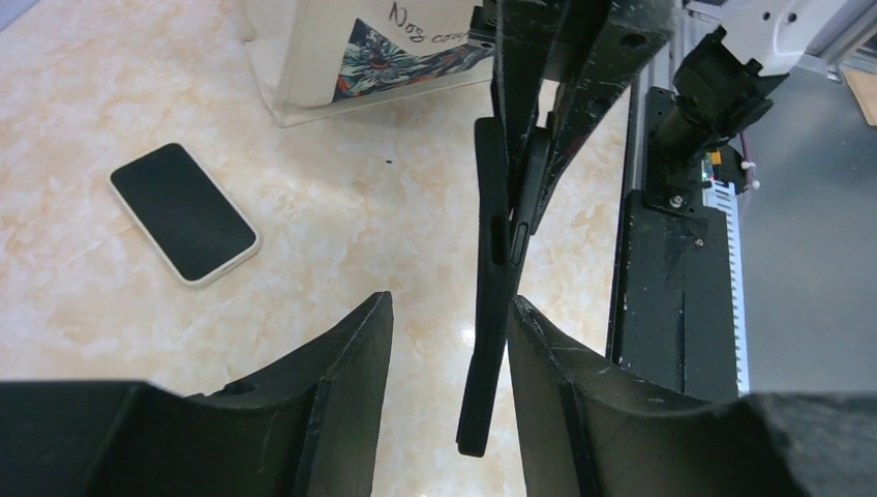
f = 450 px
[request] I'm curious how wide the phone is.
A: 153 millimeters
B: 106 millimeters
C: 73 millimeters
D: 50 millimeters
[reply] C
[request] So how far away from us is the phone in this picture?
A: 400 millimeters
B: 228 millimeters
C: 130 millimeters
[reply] A
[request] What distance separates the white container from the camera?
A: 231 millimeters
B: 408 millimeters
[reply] B
